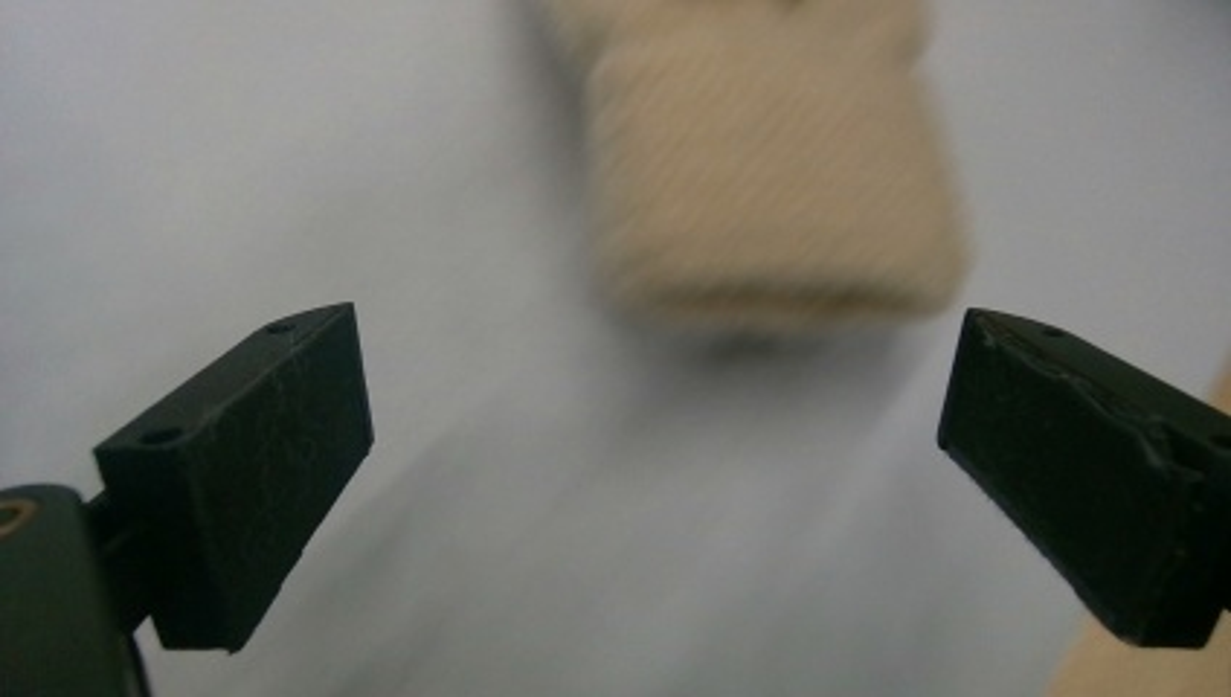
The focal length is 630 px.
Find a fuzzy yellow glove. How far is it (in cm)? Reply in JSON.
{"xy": [776, 213], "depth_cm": 10.9}
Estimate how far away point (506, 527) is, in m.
0.12
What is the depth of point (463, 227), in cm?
14.7
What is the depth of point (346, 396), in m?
0.09
